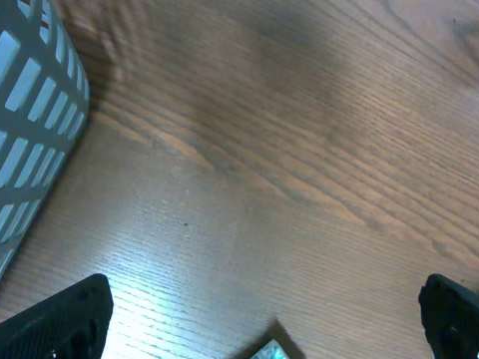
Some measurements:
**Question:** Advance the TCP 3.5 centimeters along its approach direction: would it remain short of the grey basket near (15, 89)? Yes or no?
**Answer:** Yes.

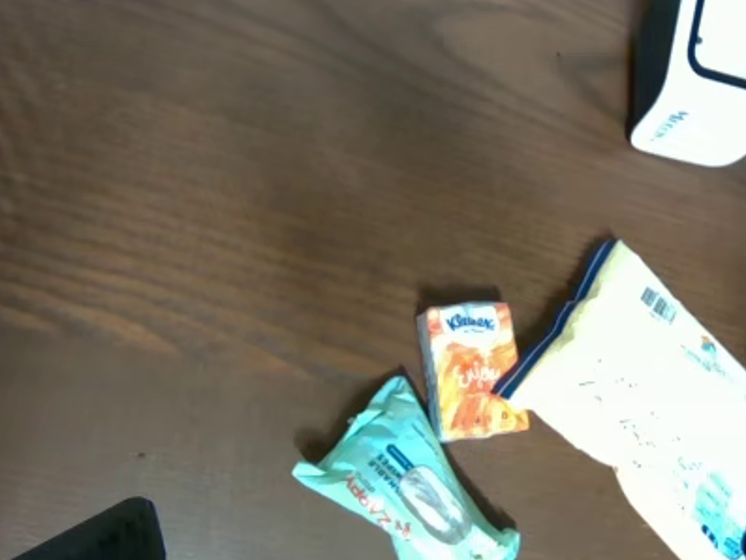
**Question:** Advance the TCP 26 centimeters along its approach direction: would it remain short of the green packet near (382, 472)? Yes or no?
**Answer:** No.

